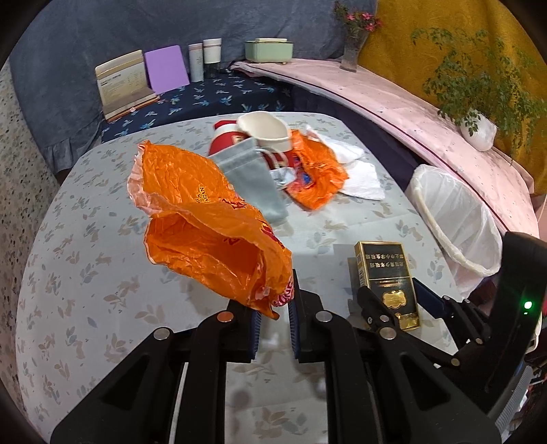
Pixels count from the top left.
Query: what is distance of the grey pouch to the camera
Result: Estimated at 21.6 centimetres.
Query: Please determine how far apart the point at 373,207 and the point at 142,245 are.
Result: Just about 29.3 centimetres.
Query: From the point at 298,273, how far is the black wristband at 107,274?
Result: I don't see any black wristband in this image.
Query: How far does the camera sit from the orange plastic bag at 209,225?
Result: Looks like 7.9 centimetres.
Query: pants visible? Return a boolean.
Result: False
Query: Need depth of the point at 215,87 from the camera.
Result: It's 66.1 centimetres away.
